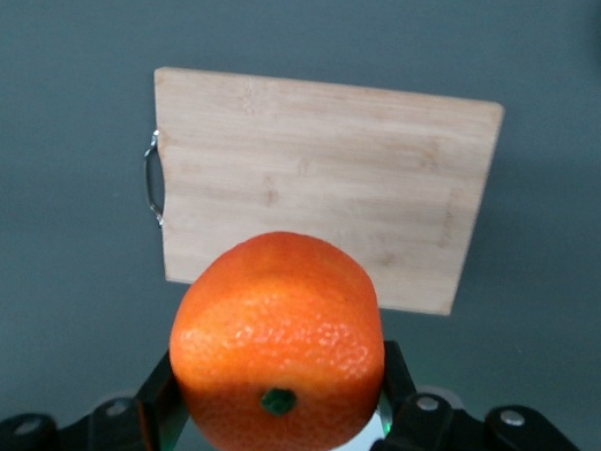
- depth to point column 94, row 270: 54.4 cm
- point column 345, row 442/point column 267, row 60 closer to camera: point column 345, row 442
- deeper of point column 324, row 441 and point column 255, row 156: point column 255, row 156
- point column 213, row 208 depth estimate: 48.3 cm
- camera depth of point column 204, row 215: 48.8 cm
